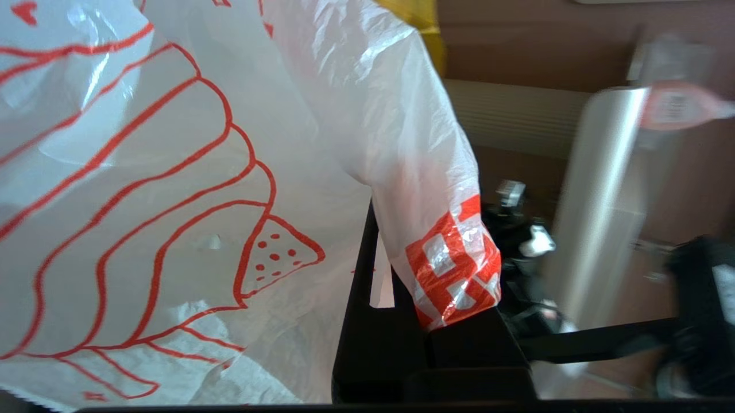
Point <600, 50> sits 860 mm from the camera.
In the comparison between point <580, 26> and point <681, 123>, the closer to the camera is point <681, 123>.
The camera sees point <576, 116> at a depth of 701 mm.
Going straight from point <600, 50> to point <634, 73> covers 93 mm.
The camera is separated from point <466, 109> by 819 mm.
From the viewpoint of this photo, point <634, 73> is 823 mm away.
The camera is separated from point <484, 132> by 806 mm.
